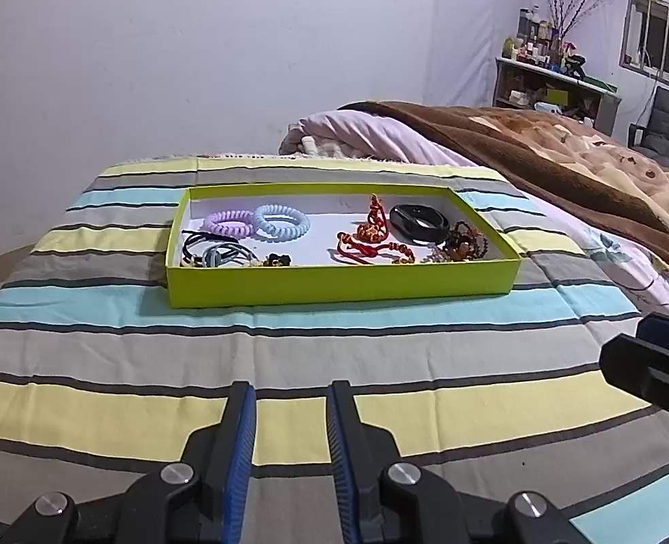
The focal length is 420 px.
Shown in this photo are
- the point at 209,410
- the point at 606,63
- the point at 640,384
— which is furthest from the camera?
the point at 606,63

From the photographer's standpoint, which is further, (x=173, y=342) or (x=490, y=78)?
(x=490, y=78)

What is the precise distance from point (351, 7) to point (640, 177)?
124.0 cm

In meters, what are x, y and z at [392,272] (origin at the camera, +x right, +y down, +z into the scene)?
(0.042, 0.000, 0.300)

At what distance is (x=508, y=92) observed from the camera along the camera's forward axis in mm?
2318

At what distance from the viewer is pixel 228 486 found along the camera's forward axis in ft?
0.235

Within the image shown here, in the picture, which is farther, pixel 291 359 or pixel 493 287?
pixel 493 287

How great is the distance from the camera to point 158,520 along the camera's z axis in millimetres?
58

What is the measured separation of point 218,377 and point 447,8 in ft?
7.188

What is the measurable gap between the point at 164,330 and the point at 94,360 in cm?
5.3

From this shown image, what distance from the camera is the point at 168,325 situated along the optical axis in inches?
10.51

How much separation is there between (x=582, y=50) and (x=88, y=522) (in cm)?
303.7

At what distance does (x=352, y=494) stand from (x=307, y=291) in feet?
0.730

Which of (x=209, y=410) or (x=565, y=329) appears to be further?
(x=565, y=329)

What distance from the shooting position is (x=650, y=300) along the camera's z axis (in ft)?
1.616

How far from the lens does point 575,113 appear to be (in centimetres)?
214.4

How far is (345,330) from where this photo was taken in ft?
0.933

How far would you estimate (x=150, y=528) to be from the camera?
5.6cm

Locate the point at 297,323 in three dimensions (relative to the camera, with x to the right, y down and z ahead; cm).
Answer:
(-2.5, 3.5, 28.5)

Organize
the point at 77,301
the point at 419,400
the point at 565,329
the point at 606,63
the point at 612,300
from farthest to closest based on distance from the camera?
the point at 606,63, the point at 612,300, the point at 565,329, the point at 77,301, the point at 419,400

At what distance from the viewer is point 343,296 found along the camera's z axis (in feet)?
0.998

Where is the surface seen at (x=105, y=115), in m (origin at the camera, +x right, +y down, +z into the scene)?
(-0.707, -0.501, 1.103)

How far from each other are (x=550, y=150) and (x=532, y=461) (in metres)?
0.909
